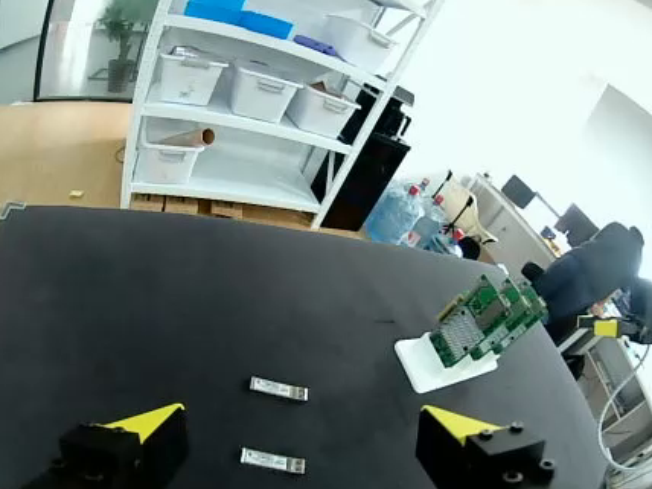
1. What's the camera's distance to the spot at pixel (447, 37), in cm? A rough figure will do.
184 cm
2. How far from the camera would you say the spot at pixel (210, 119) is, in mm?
1296 mm
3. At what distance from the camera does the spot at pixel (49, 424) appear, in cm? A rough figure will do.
15 cm
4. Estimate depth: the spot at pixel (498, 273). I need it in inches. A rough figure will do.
34 in
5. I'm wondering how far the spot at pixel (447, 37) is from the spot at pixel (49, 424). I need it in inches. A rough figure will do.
102 in
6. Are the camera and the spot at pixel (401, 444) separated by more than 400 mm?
no
